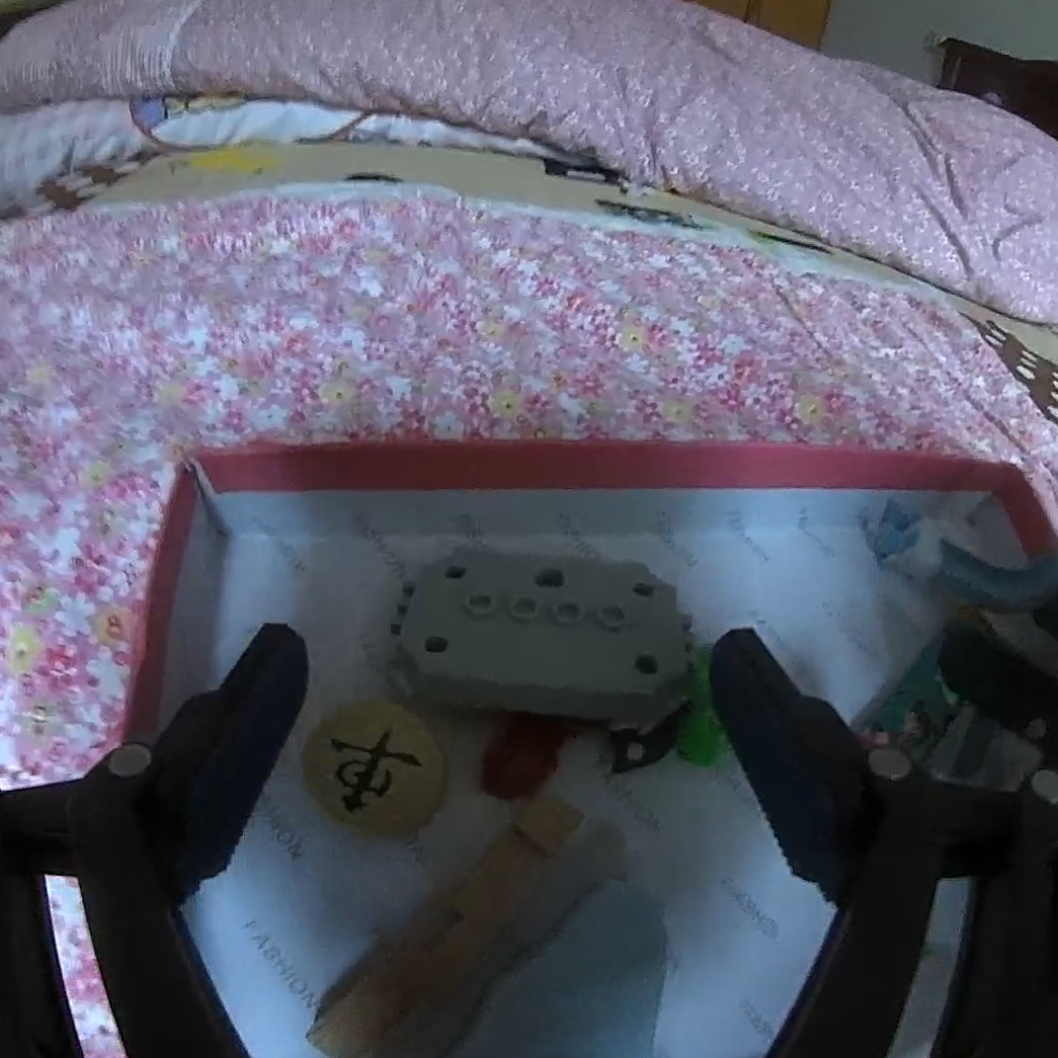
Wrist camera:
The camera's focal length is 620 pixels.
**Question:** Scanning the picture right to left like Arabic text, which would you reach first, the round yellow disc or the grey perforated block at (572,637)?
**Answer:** The grey perforated block.

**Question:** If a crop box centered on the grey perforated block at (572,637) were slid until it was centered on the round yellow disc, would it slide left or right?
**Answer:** Left.

